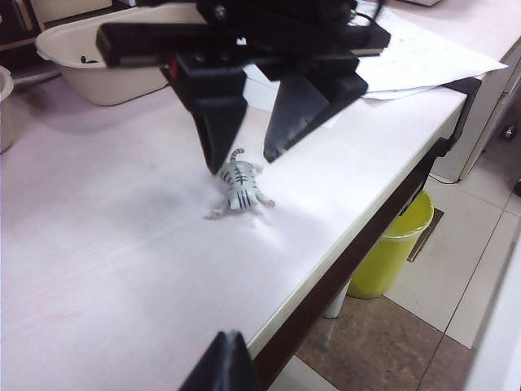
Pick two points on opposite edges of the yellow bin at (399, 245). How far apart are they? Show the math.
Real size ≈ 34.3 cm
Edges: (360, 298), (427, 193)
Size in the image = √((427 - 360)² + (298 - 193)²) = 125 px
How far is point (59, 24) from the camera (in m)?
0.398
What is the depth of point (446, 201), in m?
1.338
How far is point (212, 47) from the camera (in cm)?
16.6
